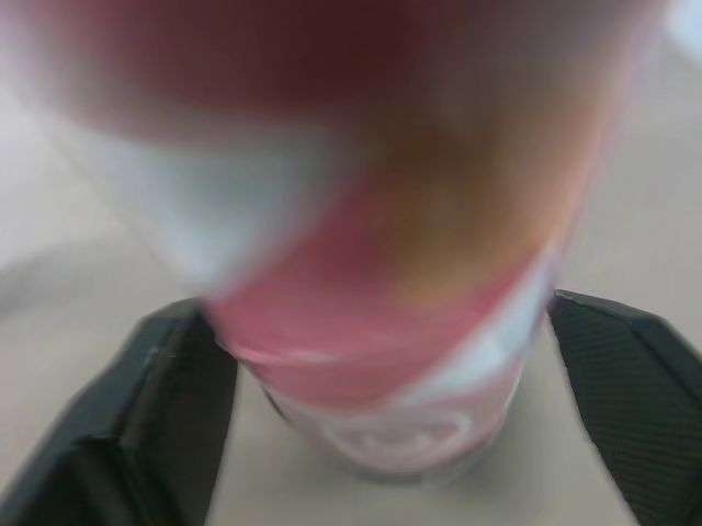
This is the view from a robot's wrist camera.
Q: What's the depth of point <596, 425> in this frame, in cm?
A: 7.9 centimetres
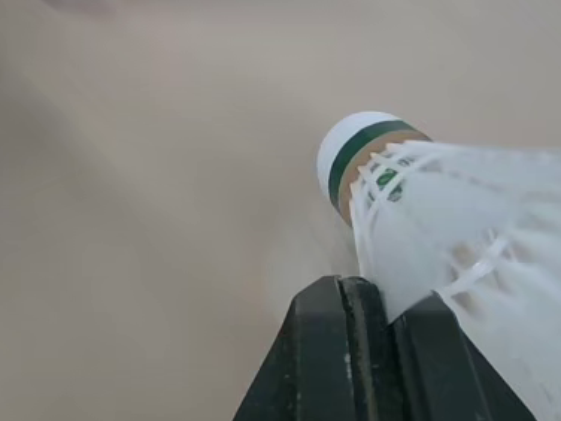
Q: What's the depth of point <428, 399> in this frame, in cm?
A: 6.1 centimetres
